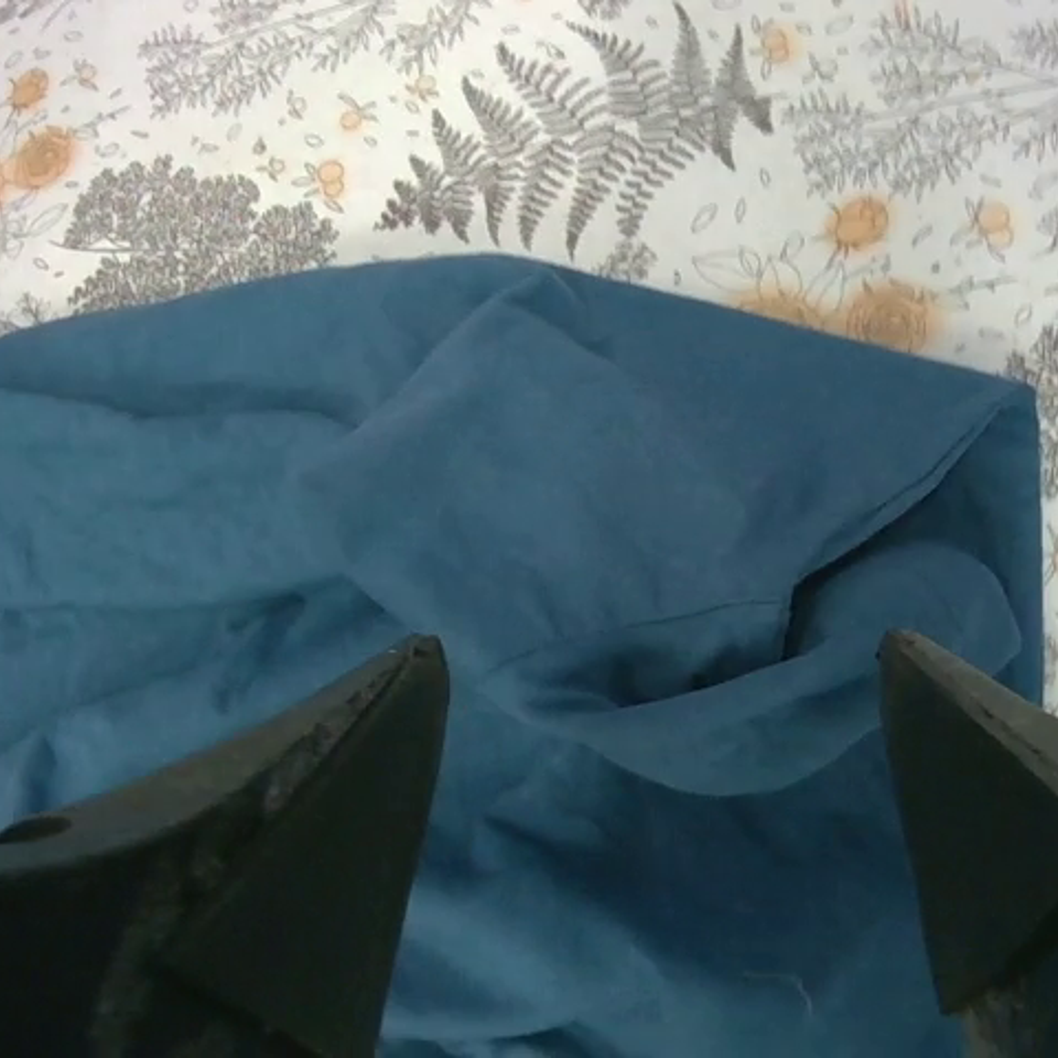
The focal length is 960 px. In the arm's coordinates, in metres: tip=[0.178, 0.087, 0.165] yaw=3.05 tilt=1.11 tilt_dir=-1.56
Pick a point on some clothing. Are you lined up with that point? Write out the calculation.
Clothing: pixel (560, 486)
Spot straight below the gripper: (741, 697)
Gap right in the image ≈ -0.051 m
Gap up in the image ≈ 0.060 m
Image right, in the arm's axes = (cos(yaw), sin(yaw)) = (cos(3.05), sin(3.05)) = (-0.996, 0.091)
Image up, in the arm's axes = (-sin(yaw), cos(yaw)) = (-0.091, -0.996)
Move = gap right × image right + gap up × image up = -0.051 × (-0.996, 0.091) + 0.060 × (-0.091, -0.996) = (0.045, -0.064) m
New position = tip + move = (0.178, 0.087) + (0.045, -0.064) = (0.223, 0.023) m
Length of the move = √(0.045² + (-0.064)²) = 0.078 m
Lined up (within 0.02 m)? 0.078 ≥ 0.02, so no
